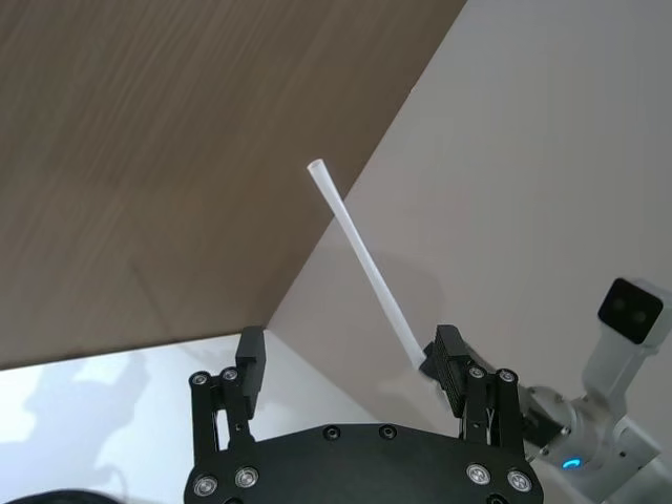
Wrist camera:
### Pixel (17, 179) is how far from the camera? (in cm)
Approximately 29.0 cm.

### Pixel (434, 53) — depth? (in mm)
704 mm.

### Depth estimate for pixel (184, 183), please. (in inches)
Roughly 16.5 in from the viewpoint.

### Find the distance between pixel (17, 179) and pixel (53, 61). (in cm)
Somewhere around 8.6 cm.

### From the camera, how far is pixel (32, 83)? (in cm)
Approximately 26.6 cm.

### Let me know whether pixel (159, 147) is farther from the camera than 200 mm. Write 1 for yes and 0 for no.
1

